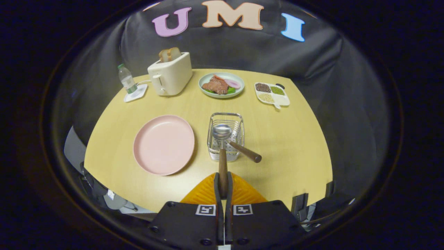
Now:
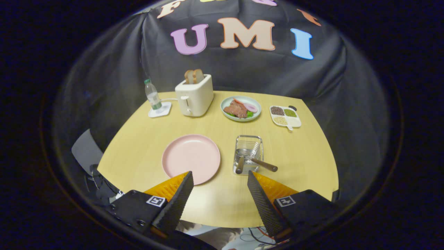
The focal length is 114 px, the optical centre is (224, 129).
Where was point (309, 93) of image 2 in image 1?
[298, 73]
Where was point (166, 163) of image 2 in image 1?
[139, 151]
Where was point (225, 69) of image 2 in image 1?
[206, 47]
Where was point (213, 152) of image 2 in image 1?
[187, 134]
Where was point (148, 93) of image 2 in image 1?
[122, 77]
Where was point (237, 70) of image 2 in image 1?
[219, 47]
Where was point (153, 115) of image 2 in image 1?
[128, 99]
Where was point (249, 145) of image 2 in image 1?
[228, 125]
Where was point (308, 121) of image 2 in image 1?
[298, 100]
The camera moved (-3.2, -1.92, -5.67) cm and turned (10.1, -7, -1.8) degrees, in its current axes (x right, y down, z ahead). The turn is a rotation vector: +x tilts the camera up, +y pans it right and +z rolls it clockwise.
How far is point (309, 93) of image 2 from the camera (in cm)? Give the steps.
In image 1: (298, 73)
Lens distortion: too large to triangulate
Depth by eye ≈ 62.8 cm
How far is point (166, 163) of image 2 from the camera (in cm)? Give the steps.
In image 1: (139, 151)
Lens distortion: too large to triangulate
Depth by eye ≈ 35.2 cm
